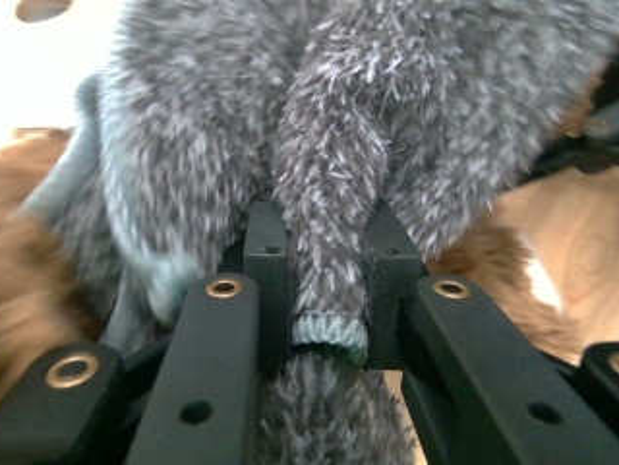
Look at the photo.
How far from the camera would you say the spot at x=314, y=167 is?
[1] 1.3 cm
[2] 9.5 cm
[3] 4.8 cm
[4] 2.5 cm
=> [2]
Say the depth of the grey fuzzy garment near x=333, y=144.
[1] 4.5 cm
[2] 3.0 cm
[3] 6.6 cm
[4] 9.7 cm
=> [4]
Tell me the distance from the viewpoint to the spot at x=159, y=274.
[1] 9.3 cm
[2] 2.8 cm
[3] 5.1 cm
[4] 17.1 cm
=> [1]
